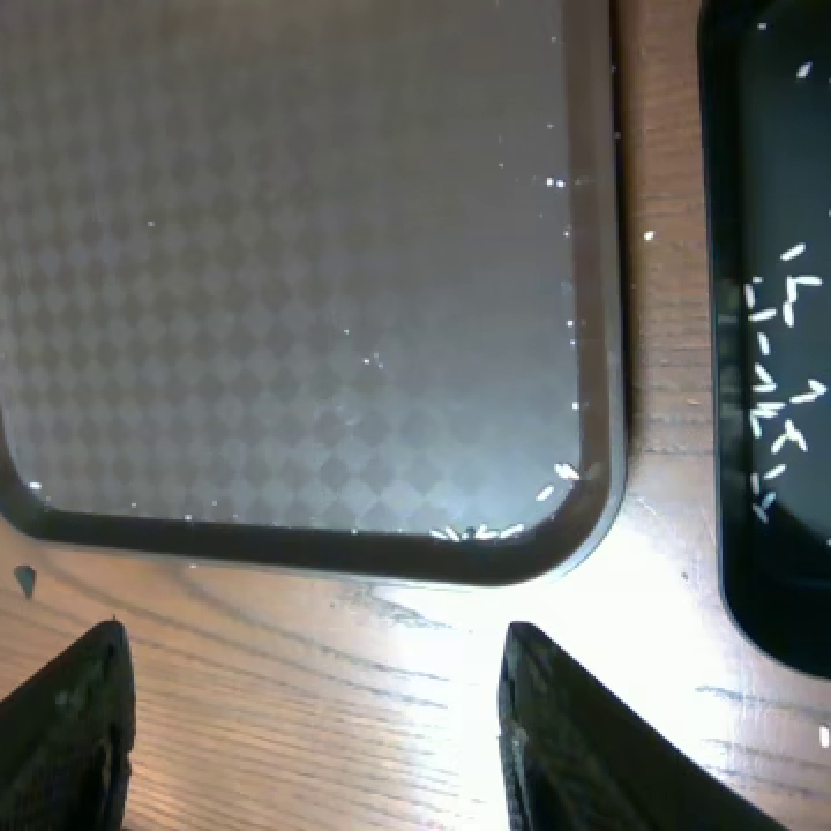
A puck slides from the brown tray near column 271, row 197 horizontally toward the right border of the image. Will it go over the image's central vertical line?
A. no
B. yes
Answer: B
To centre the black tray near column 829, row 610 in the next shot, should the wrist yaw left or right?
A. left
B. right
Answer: B
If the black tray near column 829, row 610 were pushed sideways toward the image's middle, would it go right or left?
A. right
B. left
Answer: B
